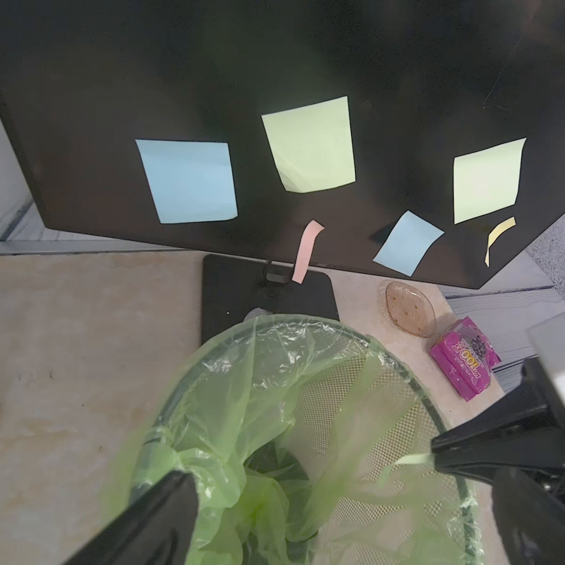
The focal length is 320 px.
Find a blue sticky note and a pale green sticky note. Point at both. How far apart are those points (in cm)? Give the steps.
Blue sticky note: at (187, 167), depth: about 28.7 cm
Pale green sticky note: at (309, 132), depth: about 28.0 cm
Gap across the image: about 11.5 cm
Depth gap = 28.7 - 28.0 = 0.7 cm
Straight-line distance = sqrt(gap across the image^2 + depth gap^2) = sqrt(11.5^2 + 0.7^2) = 11.5 cm
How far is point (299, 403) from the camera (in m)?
0.327
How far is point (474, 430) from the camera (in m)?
0.203
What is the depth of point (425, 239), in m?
0.437
